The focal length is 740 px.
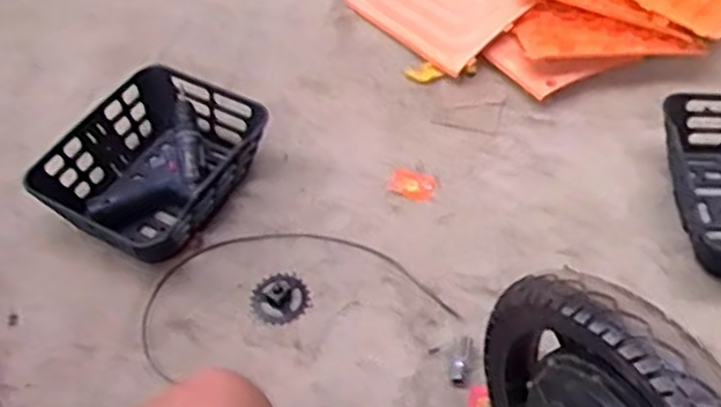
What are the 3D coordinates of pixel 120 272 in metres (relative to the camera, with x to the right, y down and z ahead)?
(-0.372, 0.107, 1.152)

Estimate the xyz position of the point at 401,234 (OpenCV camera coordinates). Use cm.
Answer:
(6.5, 4.9, 118.2)

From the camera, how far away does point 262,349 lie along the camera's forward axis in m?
1.06

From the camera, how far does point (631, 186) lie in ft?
3.98

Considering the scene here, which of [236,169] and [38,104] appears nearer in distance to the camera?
[236,169]

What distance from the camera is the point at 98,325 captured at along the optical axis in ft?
3.61

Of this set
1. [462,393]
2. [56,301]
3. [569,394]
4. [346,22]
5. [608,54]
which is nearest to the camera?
[569,394]

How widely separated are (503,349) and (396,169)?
48.0cm

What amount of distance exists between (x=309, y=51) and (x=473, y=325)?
66.3cm

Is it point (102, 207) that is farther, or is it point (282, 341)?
point (102, 207)

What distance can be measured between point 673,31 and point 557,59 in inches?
8.46

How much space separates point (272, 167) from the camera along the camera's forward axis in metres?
1.25

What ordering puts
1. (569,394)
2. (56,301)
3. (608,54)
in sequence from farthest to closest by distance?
(608,54) → (56,301) → (569,394)

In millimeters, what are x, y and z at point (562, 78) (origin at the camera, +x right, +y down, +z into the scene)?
(359, -223, 1320)

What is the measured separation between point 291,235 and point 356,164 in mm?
174

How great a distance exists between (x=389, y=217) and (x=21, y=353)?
23.14 inches

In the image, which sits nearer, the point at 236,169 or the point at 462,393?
the point at 462,393

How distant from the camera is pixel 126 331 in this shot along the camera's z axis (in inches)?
42.79

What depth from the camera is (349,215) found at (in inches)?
47.21

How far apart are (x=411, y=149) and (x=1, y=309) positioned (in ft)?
2.30

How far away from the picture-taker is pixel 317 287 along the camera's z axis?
1.11 m

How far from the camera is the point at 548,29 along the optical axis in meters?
1.36

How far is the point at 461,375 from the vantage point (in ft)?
3.33
